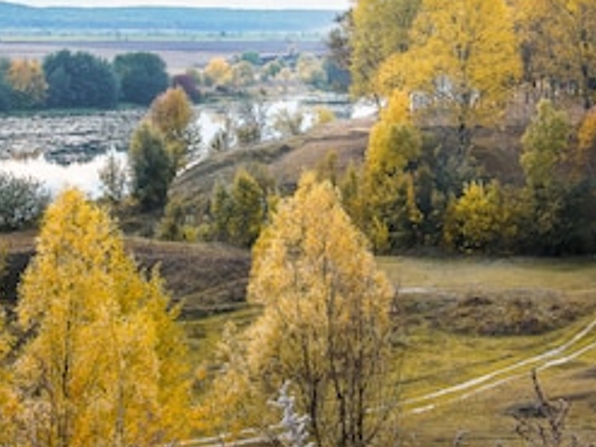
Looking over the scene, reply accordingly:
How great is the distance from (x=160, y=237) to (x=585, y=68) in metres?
33.3

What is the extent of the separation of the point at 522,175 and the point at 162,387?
1948 inches

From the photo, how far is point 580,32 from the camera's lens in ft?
259

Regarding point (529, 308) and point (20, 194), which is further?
point (20, 194)

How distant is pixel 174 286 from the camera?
59.6 m

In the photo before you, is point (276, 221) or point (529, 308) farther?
point (529, 308)

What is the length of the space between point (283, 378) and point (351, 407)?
1.95m

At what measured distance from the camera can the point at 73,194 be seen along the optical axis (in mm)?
26935

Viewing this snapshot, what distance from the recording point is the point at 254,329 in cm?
2977

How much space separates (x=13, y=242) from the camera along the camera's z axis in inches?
2493

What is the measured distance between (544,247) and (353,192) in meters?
12.6

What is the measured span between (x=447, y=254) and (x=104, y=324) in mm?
46429

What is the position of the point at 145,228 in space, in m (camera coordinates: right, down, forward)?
(-11.20, 0.34, 79.76)

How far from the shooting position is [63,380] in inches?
952

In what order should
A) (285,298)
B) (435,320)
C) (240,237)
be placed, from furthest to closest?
(240,237), (435,320), (285,298)

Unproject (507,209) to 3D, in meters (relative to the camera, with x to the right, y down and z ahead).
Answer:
(13.22, -0.94, 69.10)

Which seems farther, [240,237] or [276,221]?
[240,237]

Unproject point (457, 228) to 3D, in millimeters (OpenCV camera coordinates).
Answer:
(10126, 279, 69757)

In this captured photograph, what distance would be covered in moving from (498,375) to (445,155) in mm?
31901

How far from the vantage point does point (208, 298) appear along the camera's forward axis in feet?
191

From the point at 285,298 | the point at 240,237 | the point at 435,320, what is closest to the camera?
the point at 285,298

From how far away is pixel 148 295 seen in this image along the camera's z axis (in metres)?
35.7

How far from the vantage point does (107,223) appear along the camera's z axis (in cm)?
2848
